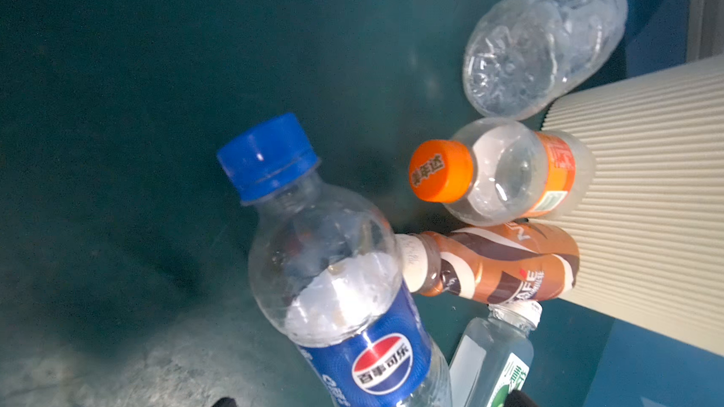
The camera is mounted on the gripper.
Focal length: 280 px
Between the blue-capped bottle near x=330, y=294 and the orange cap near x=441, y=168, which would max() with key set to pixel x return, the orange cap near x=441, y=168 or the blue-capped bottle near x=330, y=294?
the orange cap
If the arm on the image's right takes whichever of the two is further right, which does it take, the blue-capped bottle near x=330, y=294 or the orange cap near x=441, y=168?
the orange cap
